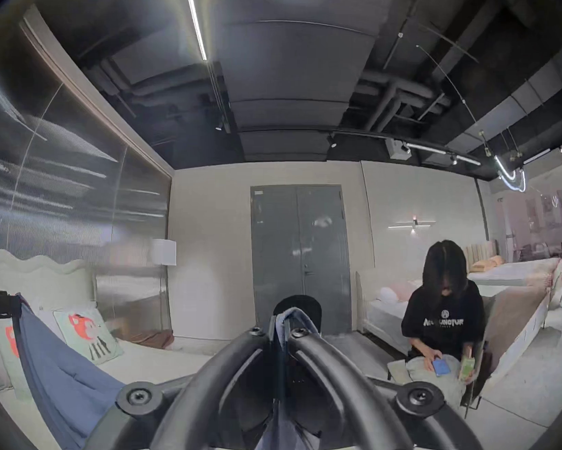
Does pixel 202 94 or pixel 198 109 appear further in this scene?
pixel 198 109

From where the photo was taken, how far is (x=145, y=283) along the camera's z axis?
2.032 metres

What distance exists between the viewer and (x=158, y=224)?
8.312 feet

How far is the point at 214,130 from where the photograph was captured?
10.430 feet

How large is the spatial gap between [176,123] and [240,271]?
2.875 meters

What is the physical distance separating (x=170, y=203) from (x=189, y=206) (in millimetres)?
373

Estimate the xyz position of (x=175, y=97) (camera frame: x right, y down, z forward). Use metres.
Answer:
(-1.619, -1.986, 2.328)

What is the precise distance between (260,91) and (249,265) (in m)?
2.188

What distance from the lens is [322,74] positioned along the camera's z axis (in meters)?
1.474

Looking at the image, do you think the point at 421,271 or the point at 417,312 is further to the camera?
the point at 421,271

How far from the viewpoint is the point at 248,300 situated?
2602 millimetres

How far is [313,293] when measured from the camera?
2.673m

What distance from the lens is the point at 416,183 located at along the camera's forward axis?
3076 mm

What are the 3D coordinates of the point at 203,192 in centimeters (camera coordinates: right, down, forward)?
(-122.9, -53.0, 293.8)

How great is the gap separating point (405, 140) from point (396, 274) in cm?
205.2

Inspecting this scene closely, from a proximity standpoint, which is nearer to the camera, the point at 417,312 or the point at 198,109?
the point at 417,312

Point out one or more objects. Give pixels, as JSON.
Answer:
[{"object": "shirt", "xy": [59, 374]}]

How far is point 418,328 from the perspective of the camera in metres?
0.756
